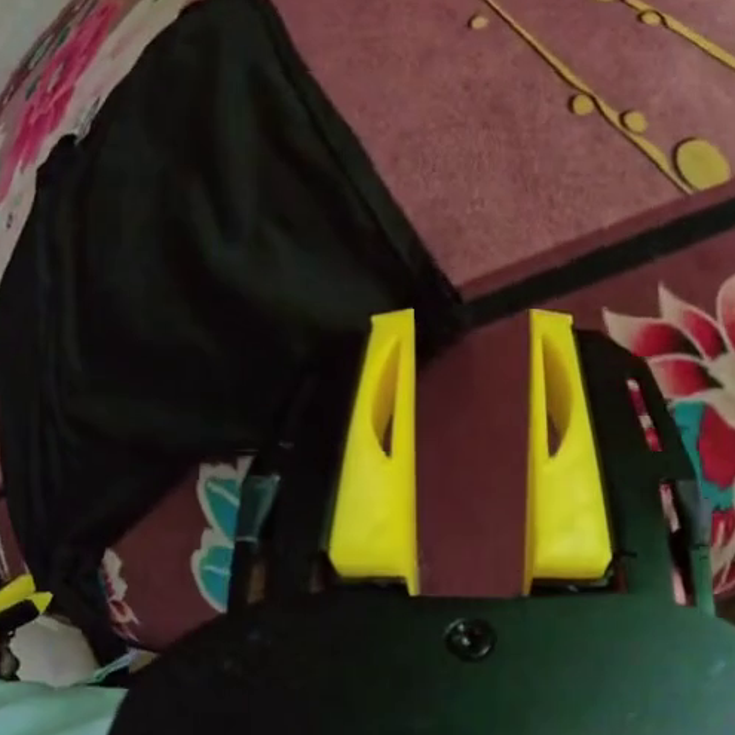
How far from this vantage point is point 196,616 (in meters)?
0.319

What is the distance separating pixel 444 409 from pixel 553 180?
0.145 m

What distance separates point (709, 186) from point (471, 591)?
10.53 inches

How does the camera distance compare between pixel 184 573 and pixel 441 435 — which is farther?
pixel 184 573

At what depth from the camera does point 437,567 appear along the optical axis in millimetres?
226

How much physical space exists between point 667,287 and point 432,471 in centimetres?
16.2

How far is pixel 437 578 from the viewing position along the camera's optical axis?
22.6 centimetres

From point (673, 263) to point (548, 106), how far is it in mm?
126

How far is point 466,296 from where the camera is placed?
22.3cm

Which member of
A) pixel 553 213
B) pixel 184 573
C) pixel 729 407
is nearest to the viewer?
pixel 729 407

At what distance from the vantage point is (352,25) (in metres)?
0.293

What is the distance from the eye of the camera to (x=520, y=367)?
0.208 meters

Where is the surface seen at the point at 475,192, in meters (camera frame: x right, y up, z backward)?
(0.061, 0.103, -0.225)

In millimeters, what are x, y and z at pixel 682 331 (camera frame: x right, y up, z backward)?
(158, 15, -170)

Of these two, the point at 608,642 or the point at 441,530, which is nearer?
the point at 608,642

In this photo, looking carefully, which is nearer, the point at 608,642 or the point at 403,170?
the point at 608,642

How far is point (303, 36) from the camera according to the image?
0.320 metres

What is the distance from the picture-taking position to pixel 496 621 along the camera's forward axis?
0.048 metres

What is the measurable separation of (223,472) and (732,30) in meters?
0.483

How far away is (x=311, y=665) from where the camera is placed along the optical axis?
0.048m

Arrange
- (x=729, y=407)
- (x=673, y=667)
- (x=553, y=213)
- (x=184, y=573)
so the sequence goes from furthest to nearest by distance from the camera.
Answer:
(x=184, y=573) → (x=553, y=213) → (x=729, y=407) → (x=673, y=667)

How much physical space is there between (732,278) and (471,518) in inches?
7.63

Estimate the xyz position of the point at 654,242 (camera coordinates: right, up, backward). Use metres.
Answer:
(0.149, 0.065, -0.177)
